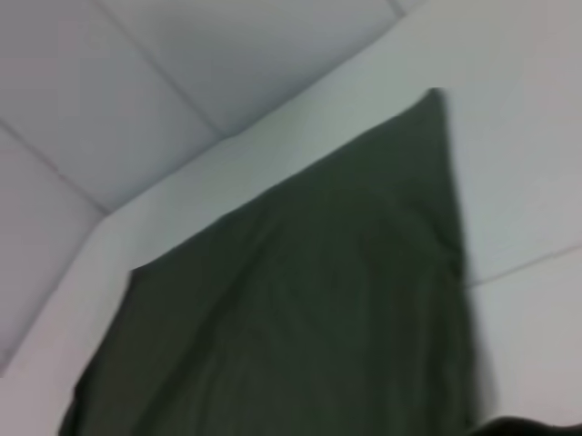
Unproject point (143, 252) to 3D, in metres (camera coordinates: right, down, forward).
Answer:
(-0.245, 0.051, 0.887)

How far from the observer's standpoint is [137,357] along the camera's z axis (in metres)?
0.639

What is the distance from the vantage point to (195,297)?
64.7 centimetres

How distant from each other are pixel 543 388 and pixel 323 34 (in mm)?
677

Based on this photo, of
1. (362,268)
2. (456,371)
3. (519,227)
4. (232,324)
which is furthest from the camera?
(232,324)

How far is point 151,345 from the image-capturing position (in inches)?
25.05

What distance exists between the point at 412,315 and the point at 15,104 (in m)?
0.970

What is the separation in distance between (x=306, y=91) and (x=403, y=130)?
0.346 m

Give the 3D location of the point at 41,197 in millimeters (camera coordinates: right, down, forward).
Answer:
(-518, -47, 1132)

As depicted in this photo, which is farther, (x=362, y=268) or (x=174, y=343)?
(x=174, y=343)

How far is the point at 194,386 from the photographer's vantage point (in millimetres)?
518

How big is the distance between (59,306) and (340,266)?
26.55 inches

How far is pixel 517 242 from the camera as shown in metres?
0.381

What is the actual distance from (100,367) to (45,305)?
419 mm

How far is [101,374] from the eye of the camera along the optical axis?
668mm

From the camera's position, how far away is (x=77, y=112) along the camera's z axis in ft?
3.461

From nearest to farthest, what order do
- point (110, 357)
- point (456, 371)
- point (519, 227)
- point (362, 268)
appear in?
1. point (456, 371)
2. point (519, 227)
3. point (362, 268)
4. point (110, 357)

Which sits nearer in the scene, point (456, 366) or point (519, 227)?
point (456, 366)

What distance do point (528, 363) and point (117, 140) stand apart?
93.3 centimetres

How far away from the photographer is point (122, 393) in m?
0.602

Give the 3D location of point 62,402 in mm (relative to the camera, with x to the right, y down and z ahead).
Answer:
(-291, 228, 694)

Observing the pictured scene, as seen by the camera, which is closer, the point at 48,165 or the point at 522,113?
the point at 522,113

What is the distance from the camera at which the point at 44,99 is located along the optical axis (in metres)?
1.052
